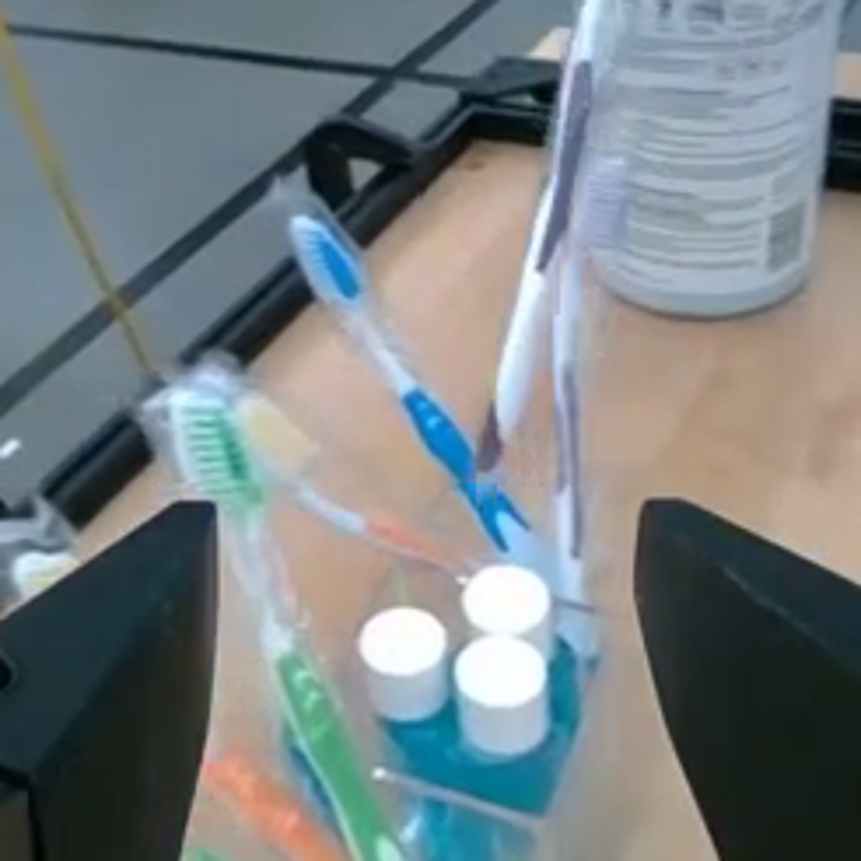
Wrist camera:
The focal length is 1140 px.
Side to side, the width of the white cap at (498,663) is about 2.2 centimeters.
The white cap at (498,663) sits 28.2 centimeters from the camera.
